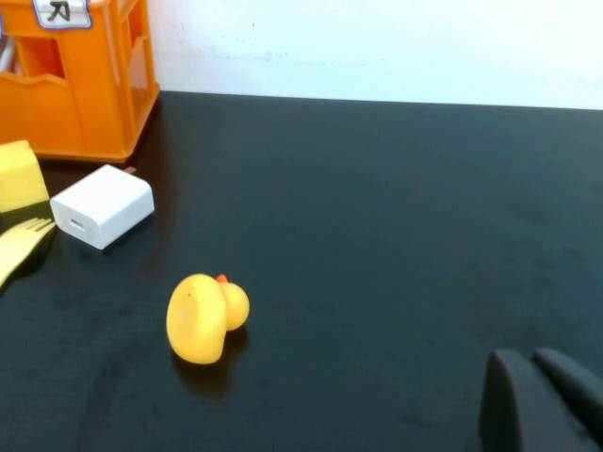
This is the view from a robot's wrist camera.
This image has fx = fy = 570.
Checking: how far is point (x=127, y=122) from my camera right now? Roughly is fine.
487 millimetres

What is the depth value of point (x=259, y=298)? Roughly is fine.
389 millimetres

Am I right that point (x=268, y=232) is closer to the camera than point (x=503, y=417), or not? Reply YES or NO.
NO

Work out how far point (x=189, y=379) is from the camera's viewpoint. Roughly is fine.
339 millimetres

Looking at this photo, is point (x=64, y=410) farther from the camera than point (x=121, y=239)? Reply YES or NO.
NO

